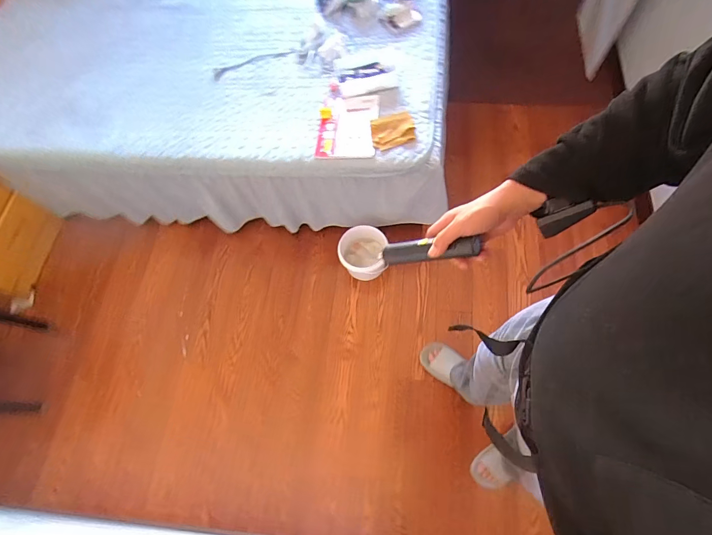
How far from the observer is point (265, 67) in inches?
60.79

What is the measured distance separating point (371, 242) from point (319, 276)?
0.277 metres

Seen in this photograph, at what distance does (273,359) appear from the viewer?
1.481 m

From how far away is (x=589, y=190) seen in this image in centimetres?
46.6

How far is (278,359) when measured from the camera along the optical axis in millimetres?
1473

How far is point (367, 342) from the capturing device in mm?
1458

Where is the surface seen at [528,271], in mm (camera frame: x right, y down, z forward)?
(728, 19, 1501)

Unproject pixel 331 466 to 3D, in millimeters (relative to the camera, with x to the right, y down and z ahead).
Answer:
(-87, 722, 1310)

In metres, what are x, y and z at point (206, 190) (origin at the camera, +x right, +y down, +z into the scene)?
(-0.558, -0.287, 1.434)

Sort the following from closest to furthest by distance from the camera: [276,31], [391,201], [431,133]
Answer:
[431,133]
[391,201]
[276,31]

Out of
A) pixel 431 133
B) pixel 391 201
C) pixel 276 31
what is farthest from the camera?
pixel 276 31

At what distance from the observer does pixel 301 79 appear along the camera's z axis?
1471mm

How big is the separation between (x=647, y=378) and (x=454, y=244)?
1.021 ft

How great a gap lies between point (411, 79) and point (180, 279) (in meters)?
1.248

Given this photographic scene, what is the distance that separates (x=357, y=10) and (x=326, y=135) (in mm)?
613

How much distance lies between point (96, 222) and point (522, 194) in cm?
175.0

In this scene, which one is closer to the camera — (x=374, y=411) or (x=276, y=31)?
(x=374, y=411)

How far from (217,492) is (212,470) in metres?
0.079

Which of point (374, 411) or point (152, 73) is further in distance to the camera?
point (152, 73)

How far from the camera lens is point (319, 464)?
1.317 meters

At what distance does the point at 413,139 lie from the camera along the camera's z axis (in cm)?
125.7

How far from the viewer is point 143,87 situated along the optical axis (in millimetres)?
1575
